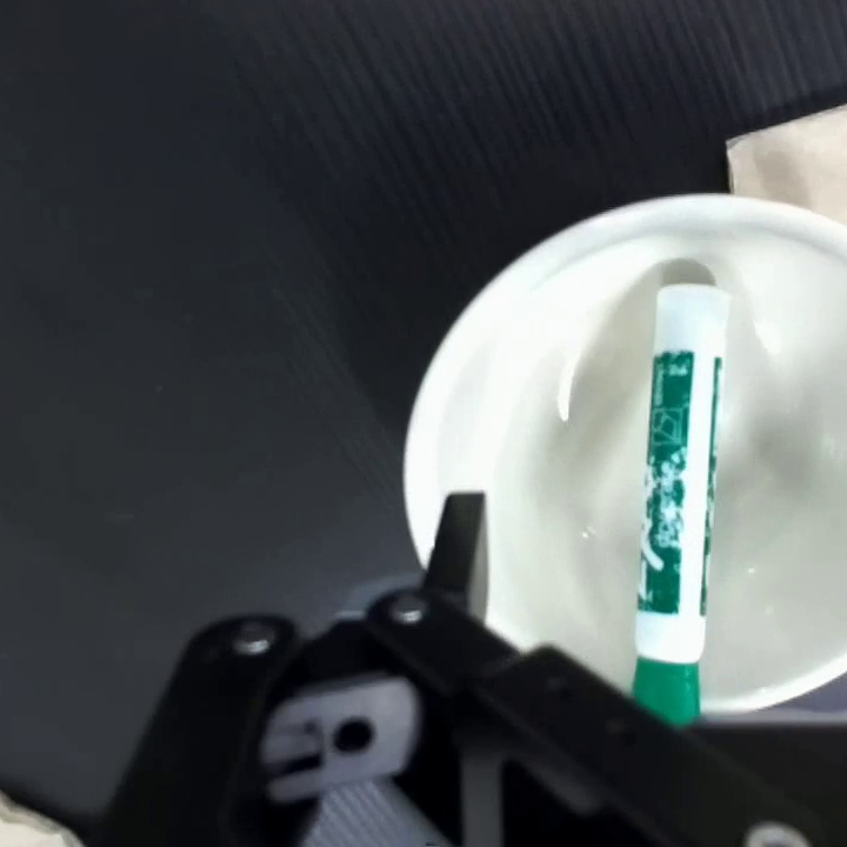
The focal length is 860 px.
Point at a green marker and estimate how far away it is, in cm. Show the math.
Location: (692, 304)
Opposite edges: (644, 501), (712, 506)
Size in pixels = √((712 − 644)² + (506 − 501)²) = 68 px
True size ≈ 1.6 cm
Distance = focal length × true size / size in pixels = 860 × 1.6 / 68 = 20.2 cm
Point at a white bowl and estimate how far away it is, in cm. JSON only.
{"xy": [838, 425], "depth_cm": 23.0}
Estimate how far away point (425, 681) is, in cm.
10.1
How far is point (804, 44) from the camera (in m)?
0.210
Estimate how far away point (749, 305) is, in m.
0.220
